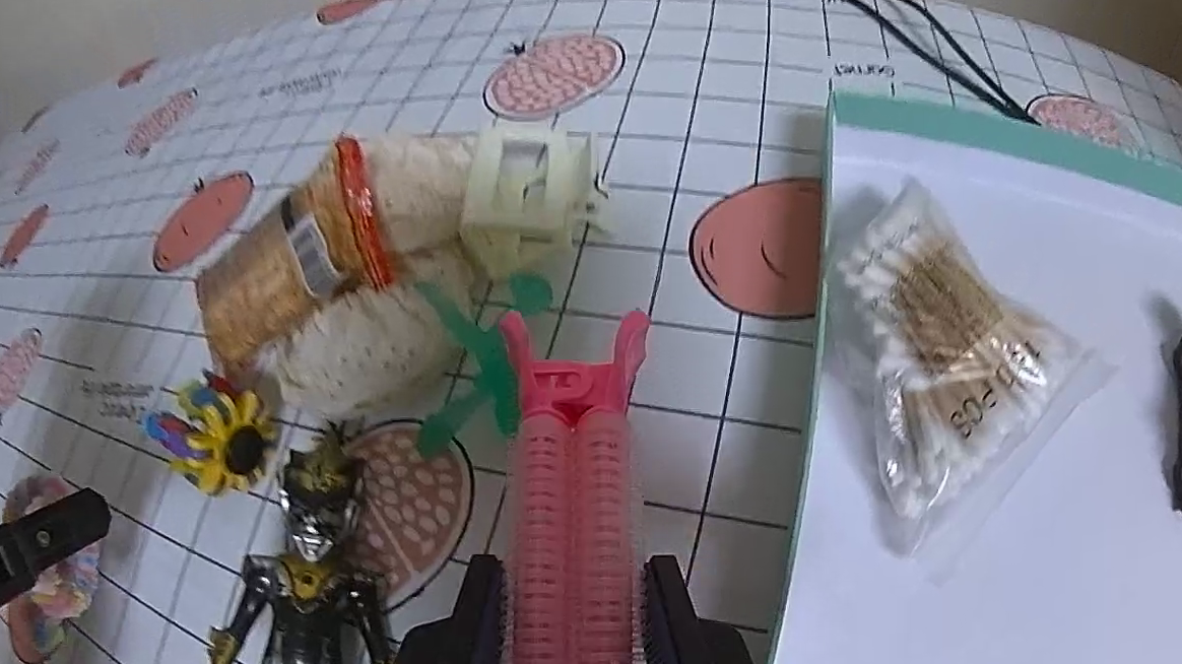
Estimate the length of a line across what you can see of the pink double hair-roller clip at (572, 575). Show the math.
Actual size: about 2.4 cm
Edges: (510, 575), (638, 575)
Size in the image = 638 - 510 = 128 px
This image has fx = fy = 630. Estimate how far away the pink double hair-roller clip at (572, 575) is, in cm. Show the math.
Distance from the camera = focal length * actual size / size in the image = 630 * 2.4 / 128 = 11.8 cm
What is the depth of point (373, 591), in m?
0.169
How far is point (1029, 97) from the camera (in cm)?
20.2
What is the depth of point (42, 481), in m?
0.170
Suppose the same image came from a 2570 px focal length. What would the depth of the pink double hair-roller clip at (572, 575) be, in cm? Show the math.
Distance from the camera = focal length * actual size / size in the image = 2570 * 2.4 / 128 = 48.2 cm
